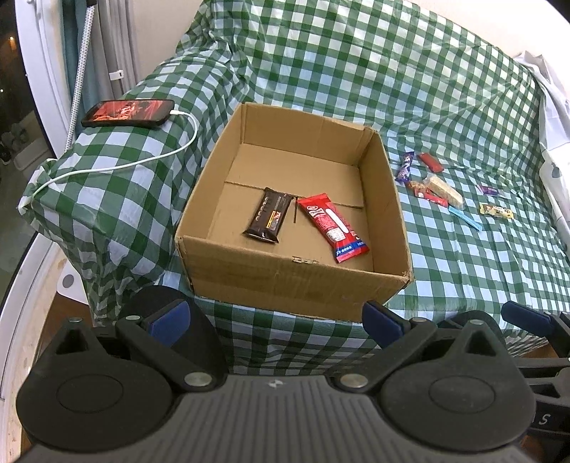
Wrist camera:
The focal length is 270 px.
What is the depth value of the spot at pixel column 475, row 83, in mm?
556 millimetres

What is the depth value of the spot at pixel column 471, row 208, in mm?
556 millimetres

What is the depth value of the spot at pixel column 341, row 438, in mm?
40 millimetres

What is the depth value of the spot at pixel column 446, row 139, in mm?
675 millimetres

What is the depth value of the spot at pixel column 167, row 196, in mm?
369 millimetres

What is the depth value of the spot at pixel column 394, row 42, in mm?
542 millimetres

